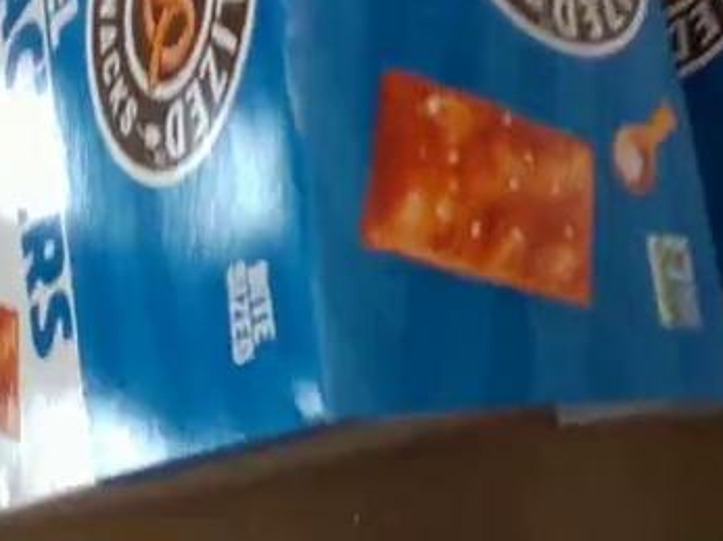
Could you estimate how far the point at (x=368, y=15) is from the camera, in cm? The camera is 16.4 cm from the point at (x=368, y=15).
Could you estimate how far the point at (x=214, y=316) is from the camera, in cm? The camera is 17.6 cm from the point at (x=214, y=316).
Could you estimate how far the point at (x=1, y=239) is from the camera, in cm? The camera is 25.0 cm from the point at (x=1, y=239).
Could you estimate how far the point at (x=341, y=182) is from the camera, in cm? The camera is 15.7 cm from the point at (x=341, y=182).
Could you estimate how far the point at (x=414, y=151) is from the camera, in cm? The camera is 16.0 cm from the point at (x=414, y=151).
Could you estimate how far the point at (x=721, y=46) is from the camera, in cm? The camera is 24.9 cm from the point at (x=721, y=46).
